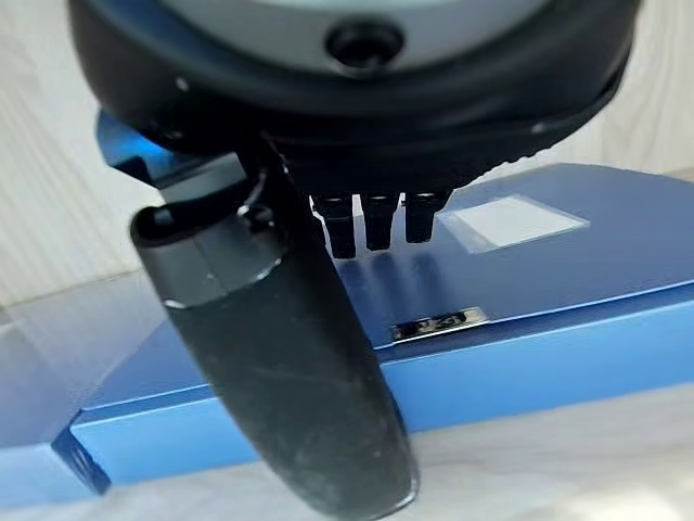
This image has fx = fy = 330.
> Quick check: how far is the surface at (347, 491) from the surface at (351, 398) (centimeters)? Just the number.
3.1
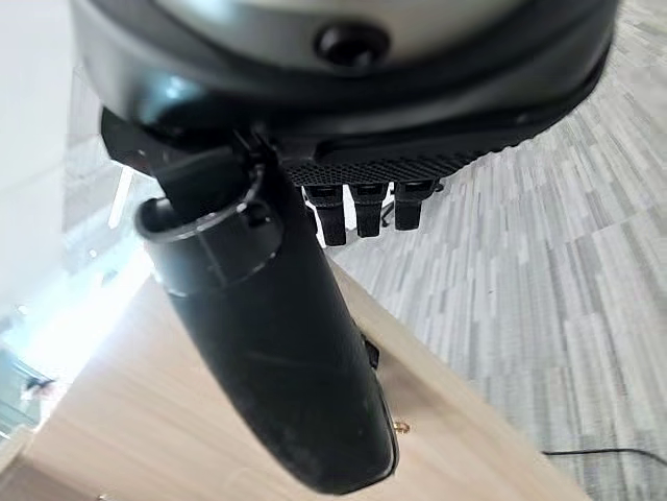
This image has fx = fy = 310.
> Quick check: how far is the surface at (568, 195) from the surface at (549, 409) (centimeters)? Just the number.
79.6
